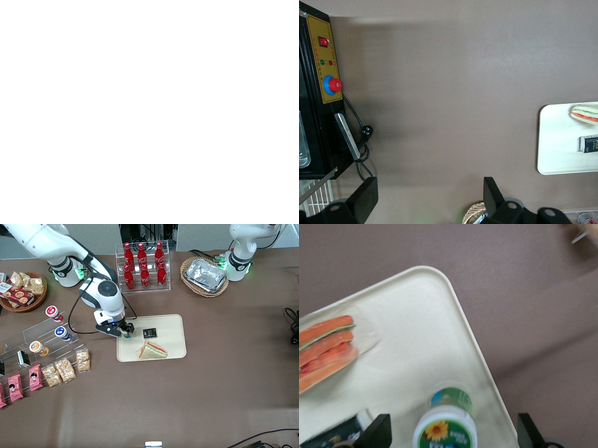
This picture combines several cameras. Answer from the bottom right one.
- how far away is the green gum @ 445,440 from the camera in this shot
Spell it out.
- eighteen centimetres
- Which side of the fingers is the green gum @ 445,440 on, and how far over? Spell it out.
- one centimetre to the left
